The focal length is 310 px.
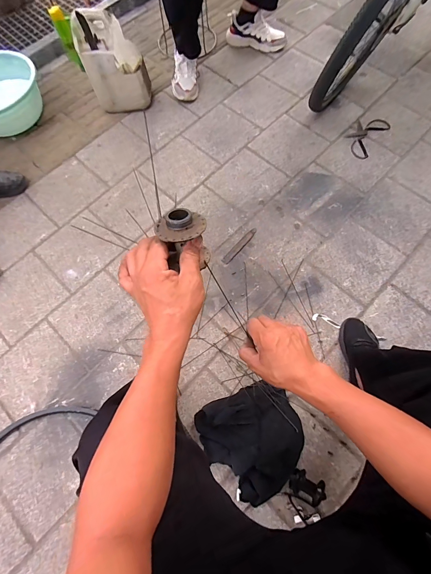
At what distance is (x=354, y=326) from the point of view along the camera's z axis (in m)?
0.92

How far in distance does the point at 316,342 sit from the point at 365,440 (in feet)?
1.91

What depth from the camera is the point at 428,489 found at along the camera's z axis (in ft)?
1.15

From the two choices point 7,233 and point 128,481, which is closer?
point 128,481

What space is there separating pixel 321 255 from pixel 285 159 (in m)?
0.43

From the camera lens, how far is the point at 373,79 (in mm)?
1319

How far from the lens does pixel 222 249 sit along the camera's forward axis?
3.572 ft

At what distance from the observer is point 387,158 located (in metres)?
1.20

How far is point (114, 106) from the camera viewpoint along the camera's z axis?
4.121ft

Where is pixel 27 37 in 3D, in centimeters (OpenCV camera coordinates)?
(-98.1, -130.5, 159.5)

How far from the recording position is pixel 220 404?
847 millimetres

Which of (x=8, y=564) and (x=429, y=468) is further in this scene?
(x=8, y=564)

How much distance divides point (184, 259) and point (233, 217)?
2.545 ft

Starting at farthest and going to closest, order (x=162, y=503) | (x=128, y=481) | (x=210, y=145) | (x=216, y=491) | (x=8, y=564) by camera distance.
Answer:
(x=210, y=145) > (x=8, y=564) > (x=216, y=491) > (x=162, y=503) > (x=128, y=481)

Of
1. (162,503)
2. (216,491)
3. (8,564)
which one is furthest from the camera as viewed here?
(8,564)

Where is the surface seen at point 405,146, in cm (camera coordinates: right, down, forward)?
(74.6, -55.1, 119.8)

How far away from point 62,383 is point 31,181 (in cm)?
80.0

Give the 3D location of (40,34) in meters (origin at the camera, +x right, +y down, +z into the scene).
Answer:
(-0.903, -1.304, 1.575)

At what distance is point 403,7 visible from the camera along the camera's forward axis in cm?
95.6

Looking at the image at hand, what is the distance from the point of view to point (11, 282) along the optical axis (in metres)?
1.05

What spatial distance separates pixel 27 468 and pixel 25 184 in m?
0.98

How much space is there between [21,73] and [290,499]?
1.77 metres
